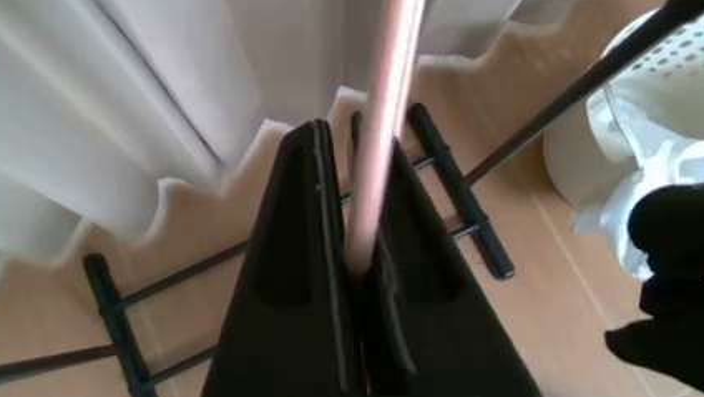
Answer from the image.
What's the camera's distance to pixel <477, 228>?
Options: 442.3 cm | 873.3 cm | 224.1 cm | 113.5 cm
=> 113.5 cm
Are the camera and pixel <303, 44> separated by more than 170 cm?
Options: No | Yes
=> No
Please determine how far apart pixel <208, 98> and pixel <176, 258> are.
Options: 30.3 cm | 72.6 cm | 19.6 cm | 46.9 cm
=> 46.9 cm
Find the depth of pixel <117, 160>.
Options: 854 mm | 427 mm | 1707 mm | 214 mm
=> 854 mm
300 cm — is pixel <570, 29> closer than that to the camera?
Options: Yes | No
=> Yes
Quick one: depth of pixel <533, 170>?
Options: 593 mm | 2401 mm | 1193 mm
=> 1193 mm
